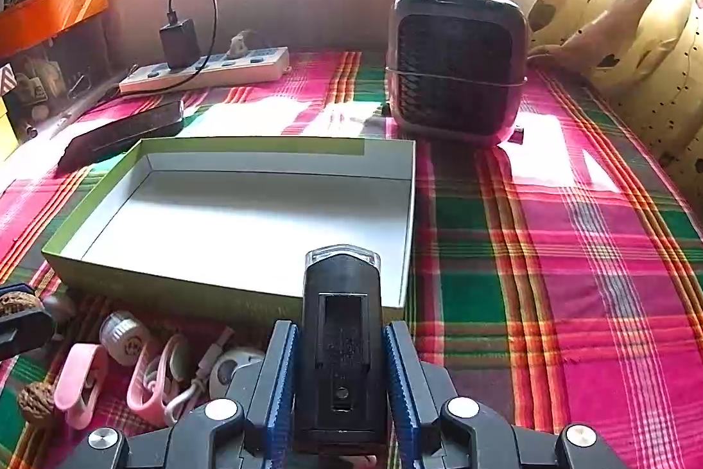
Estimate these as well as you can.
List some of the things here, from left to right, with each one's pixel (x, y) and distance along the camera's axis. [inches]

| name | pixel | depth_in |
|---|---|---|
| pink wristband | [83, 373] | 6.6 |
| pink wristband | [151, 384] | 6.7 |
| black power adapter | [181, 50] | 19.1 |
| white cable | [182, 403] | 6.7 |
| green shallow box | [219, 229] | 10.8 |
| white power strip | [259, 66] | 18.4 |

